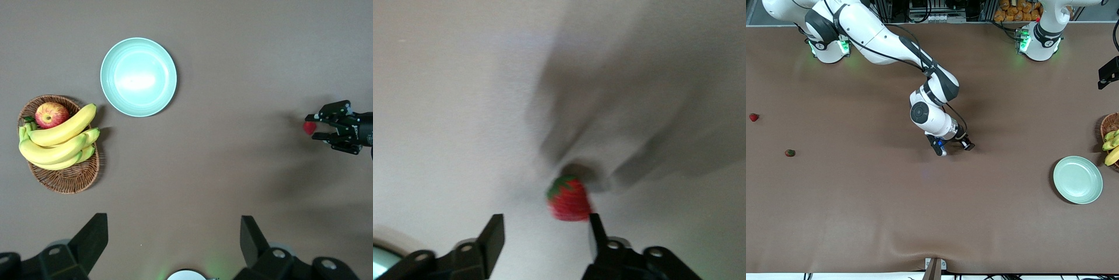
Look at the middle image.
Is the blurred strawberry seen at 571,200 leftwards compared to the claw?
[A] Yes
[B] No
[B]
